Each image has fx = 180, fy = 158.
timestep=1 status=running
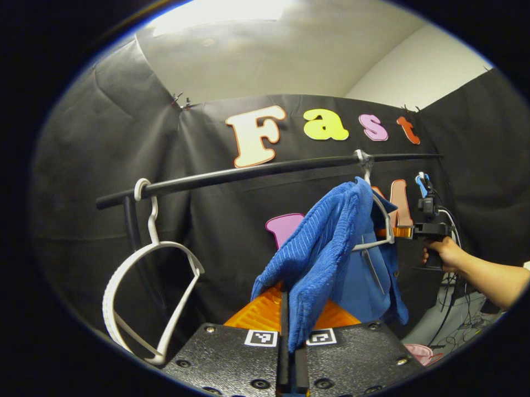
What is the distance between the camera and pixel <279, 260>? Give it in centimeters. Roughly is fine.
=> About 12 centimeters.
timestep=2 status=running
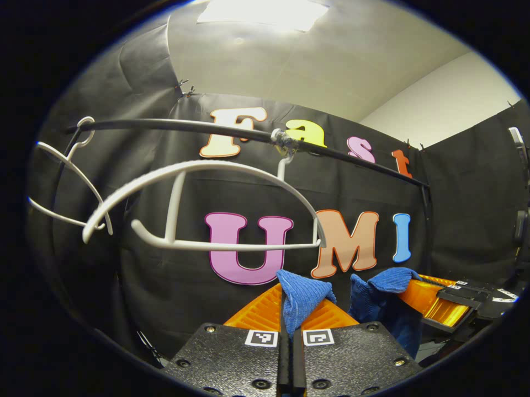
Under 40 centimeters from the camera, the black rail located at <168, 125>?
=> Yep.
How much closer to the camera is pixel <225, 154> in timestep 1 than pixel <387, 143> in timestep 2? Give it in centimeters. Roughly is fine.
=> 23 centimeters.
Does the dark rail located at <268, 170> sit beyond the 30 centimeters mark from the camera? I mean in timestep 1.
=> Nope.
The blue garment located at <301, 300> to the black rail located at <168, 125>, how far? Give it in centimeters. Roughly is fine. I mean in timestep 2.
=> About 25 centimeters.
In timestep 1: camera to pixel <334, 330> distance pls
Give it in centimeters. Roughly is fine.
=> About 6 centimeters.
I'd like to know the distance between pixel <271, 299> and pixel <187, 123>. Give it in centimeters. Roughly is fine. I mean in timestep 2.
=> About 23 centimeters.
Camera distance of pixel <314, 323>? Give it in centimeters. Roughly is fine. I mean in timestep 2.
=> About 8 centimeters.
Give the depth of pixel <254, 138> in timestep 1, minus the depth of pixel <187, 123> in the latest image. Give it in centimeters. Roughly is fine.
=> 48 centimeters.
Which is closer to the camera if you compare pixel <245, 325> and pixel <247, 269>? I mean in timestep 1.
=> Pixel <245, 325>.
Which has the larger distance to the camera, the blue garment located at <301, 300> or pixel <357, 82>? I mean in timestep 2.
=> Pixel <357, 82>.
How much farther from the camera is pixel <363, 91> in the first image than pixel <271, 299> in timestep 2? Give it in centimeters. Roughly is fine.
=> 132 centimeters.
